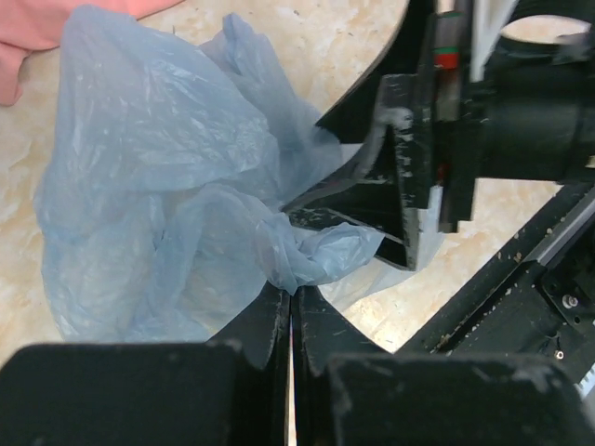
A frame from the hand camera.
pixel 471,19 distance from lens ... 14.3 centimeters
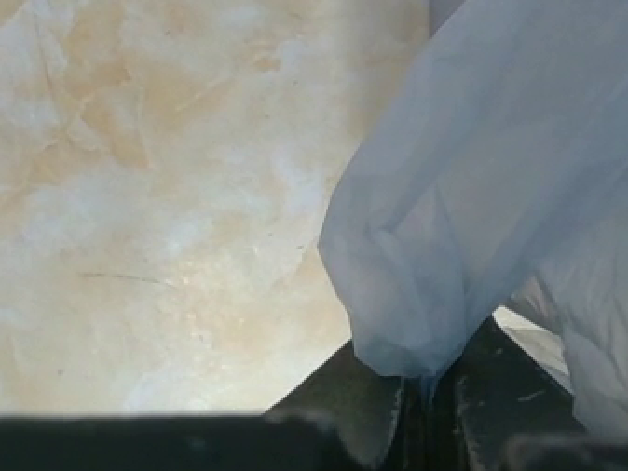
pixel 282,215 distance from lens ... 23.9 centimeters
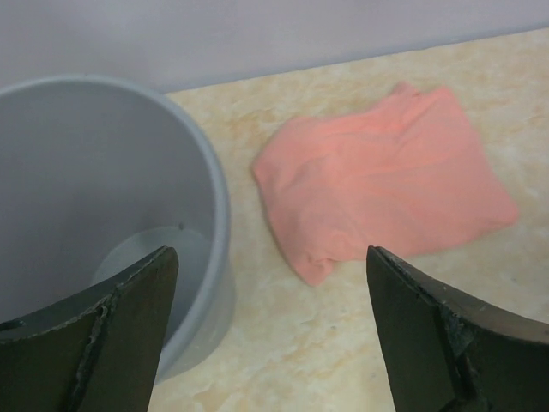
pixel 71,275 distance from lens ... 41.7 centimeters
